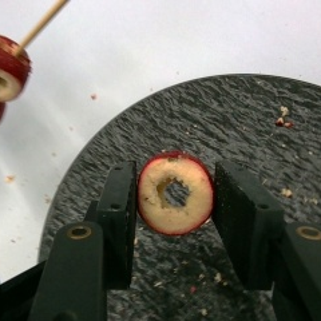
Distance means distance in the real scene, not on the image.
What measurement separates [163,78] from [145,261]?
0.136m

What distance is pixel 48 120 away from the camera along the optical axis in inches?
9.26

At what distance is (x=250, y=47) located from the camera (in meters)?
0.218

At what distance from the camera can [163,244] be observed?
0.165m

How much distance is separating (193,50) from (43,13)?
175mm

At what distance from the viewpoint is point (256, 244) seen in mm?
74

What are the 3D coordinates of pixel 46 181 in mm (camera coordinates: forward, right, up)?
(212, -85, -15)

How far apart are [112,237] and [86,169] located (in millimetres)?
116

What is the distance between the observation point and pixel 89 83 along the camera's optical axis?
0.242 metres

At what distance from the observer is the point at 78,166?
18.3 cm

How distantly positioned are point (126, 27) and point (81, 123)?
0.332 ft

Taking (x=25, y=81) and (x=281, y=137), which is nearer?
(x=25, y=81)

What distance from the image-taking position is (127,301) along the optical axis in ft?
0.508

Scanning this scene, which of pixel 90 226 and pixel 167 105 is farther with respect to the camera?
pixel 167 105

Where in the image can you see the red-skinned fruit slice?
[175,194]

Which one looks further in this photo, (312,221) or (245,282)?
(312,221)

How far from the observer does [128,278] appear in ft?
0.258

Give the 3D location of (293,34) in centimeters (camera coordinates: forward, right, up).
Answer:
(21.3, 9.6, 9.2)
